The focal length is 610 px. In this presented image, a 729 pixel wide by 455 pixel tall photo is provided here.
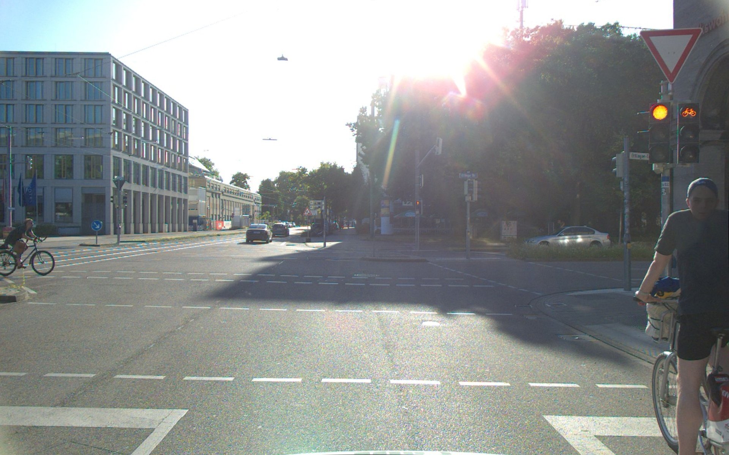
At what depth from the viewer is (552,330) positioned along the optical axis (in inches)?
379

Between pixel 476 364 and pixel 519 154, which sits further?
pixel 519 154

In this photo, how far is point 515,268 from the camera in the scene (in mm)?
21145

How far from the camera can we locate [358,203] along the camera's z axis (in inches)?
2871

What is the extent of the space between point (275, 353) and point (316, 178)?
70.4 metres

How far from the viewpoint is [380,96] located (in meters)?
51.1

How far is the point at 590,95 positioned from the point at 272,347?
38.9m

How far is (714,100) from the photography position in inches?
534

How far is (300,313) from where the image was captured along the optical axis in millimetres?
10960

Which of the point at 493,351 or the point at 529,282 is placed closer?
the point at 493,351

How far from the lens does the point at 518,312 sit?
11484 millimetres

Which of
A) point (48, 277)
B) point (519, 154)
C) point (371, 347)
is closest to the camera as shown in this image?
point (371, 347)

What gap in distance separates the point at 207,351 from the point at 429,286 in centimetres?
904

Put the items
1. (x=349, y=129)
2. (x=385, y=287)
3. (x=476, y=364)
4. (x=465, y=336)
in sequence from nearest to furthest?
(x=476, y=364)
(x=465, y=336)
(x=385, y=287)
(x=349, y=129)

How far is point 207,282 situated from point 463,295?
21.4 feet

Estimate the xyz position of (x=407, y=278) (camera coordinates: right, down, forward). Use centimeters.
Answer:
(107, 153, 1793)

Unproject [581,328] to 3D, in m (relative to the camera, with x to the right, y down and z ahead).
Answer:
(3.38, 1.61, 9.81)

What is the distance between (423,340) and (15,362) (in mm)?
5021

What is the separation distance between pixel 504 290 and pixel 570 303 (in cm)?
274

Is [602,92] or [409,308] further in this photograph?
[602,92]

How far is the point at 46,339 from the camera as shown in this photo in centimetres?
806

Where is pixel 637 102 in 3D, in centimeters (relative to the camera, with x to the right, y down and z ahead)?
(1867, -805, 4286)

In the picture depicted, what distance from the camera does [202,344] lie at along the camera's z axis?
7.96 metres
